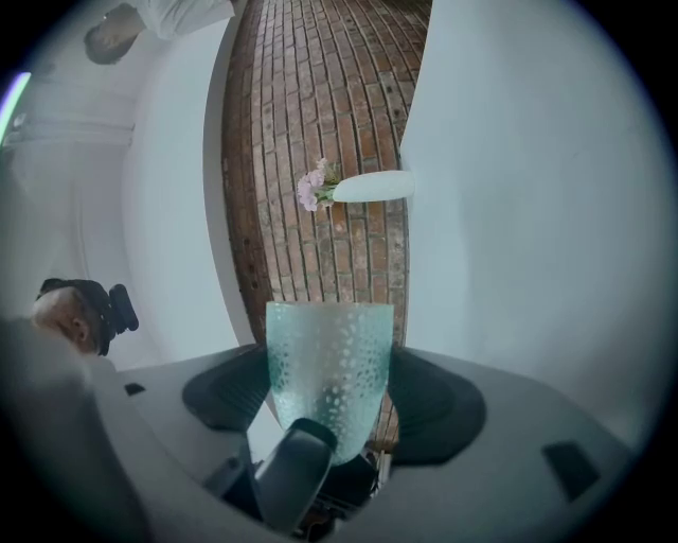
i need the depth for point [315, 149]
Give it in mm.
453 mm
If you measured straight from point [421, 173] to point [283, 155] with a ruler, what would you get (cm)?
46.7 cm
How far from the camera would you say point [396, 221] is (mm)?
454 mm
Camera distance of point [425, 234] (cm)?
30.6 cm
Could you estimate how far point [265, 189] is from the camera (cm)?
53.4 cm
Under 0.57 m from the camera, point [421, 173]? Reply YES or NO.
YES
